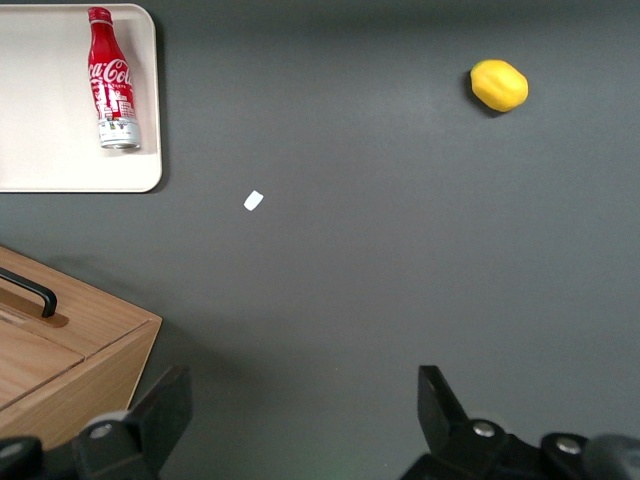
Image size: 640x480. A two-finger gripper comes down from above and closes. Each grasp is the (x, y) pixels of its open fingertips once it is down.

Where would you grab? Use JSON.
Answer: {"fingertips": [[464, 96], [526, 75]]}

